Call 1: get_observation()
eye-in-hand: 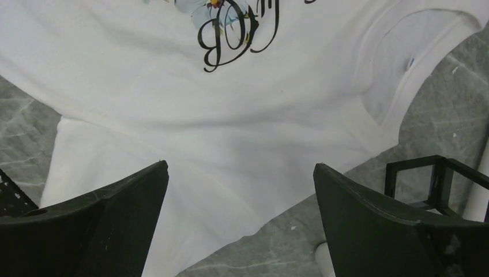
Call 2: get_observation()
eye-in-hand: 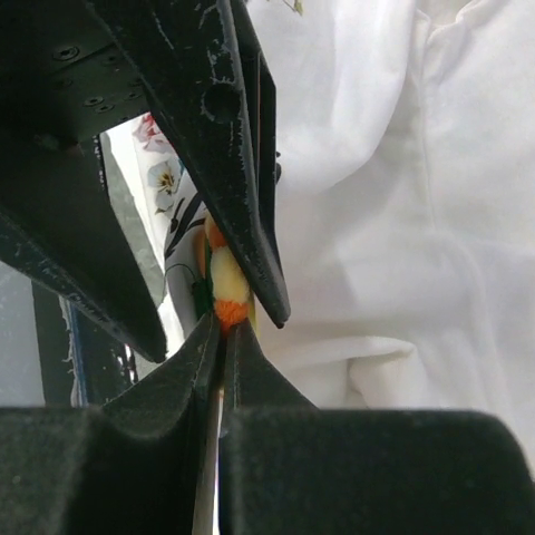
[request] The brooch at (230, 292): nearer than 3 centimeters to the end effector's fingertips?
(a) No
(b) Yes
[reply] (b) Yes
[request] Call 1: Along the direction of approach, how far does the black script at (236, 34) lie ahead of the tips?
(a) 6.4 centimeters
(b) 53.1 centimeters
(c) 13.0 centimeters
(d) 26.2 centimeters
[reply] (c) 13.0 centimeters
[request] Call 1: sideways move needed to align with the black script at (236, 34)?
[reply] left 0.6 centimeters
